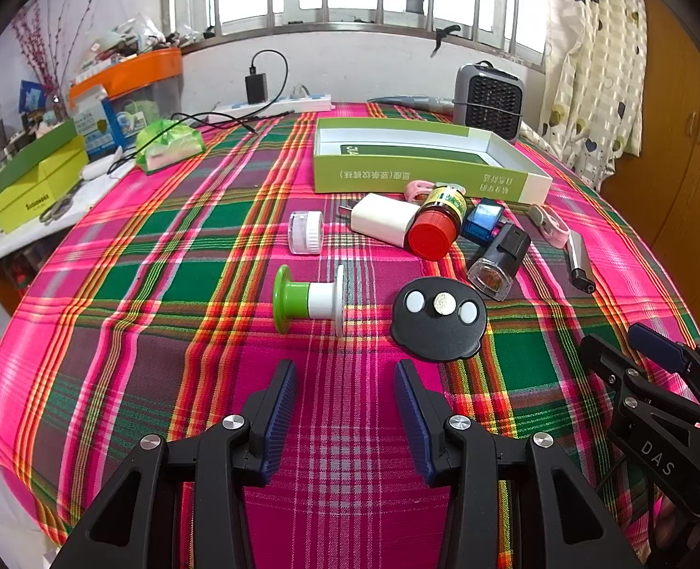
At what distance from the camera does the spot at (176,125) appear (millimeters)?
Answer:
Estimated at 309 millimeters.
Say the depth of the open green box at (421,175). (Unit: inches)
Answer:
Around 8.9 inches.
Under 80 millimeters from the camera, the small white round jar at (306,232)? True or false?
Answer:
False
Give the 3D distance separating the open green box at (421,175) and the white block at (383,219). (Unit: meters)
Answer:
Just about 0.078 meters.
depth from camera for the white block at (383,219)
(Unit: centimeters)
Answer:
18.0 centimeters, roughly.
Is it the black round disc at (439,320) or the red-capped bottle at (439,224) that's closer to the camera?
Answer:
The closer one is the black round disc.
